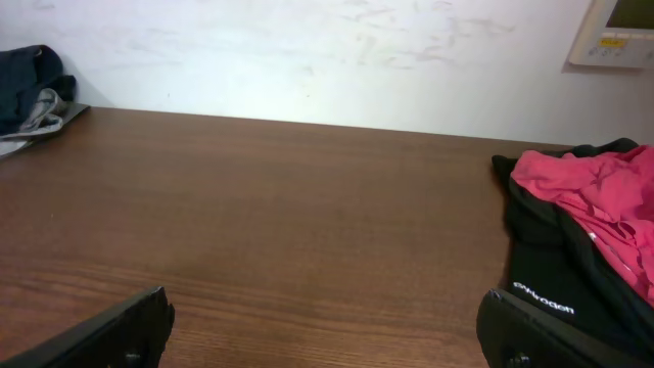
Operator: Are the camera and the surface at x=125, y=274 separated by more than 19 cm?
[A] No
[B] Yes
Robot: B
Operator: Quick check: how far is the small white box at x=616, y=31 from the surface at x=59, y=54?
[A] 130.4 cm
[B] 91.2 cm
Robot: B
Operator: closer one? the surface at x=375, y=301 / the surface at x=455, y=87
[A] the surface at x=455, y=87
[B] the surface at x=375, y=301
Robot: B
